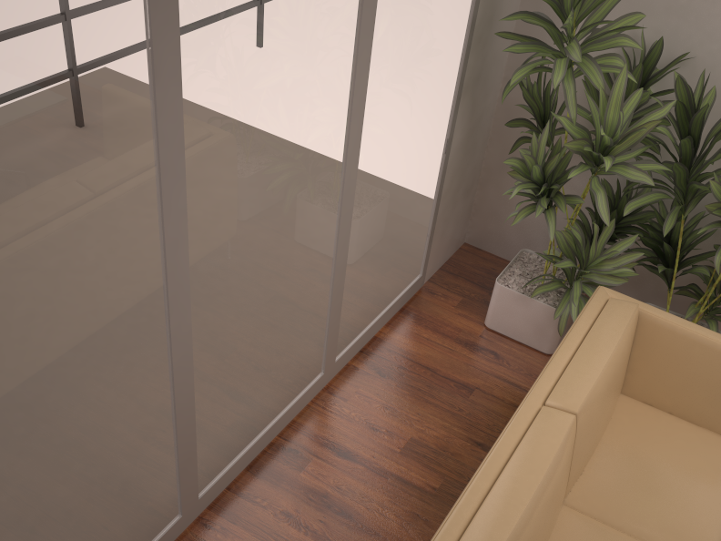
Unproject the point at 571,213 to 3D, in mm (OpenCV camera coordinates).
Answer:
(1213, -325, 4642)

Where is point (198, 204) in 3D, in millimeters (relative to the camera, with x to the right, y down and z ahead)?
(-480, -194, 2430)

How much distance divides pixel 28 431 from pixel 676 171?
2.81m

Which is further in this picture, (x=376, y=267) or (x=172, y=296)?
(x=376, y=267)

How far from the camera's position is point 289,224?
2976 millimetres

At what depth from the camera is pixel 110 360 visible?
91.9 inches

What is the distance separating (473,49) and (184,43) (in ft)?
7.00

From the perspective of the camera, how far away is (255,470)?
11.4ft

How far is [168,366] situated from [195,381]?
204mm

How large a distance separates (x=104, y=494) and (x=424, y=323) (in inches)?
88.3

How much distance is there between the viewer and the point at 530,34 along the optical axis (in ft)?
14.1

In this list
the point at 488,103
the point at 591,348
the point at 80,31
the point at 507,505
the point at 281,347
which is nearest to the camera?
the point at 80,31

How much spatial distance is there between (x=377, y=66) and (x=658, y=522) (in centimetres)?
203

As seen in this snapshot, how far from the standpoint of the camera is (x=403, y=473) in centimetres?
354

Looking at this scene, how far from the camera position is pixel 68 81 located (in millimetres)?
1829

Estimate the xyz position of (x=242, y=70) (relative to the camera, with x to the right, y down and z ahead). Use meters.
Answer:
(-0.34, -0.57, 2.37)

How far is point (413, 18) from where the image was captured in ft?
10.6

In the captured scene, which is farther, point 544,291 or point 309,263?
point 544,291

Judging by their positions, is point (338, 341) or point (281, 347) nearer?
point (281, 347)

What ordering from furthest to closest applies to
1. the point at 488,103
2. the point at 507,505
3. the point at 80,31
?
the point at 488,103, the point at 507,505, the point at 80,31

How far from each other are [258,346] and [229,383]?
0.63 ft

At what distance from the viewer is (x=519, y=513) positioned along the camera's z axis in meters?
2.40

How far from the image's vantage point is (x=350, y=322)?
3.90 m
